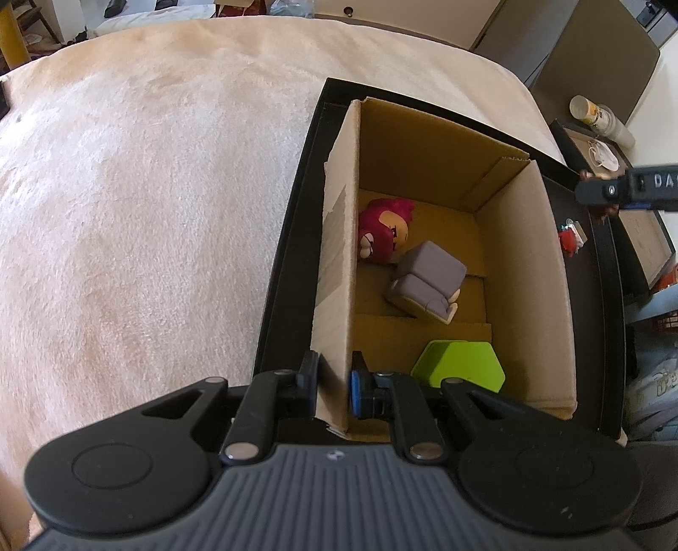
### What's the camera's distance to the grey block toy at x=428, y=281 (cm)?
Roughly 20 centimeters.

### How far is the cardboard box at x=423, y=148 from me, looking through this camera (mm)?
Roughly 207 millimeters.

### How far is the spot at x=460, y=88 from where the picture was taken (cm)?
Roughly 37 centimeters.

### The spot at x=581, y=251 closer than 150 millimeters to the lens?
No.

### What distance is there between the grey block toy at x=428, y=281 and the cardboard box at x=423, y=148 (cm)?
Roughly 10 centimeters.

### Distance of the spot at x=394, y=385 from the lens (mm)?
Roughly 92 millimeters.

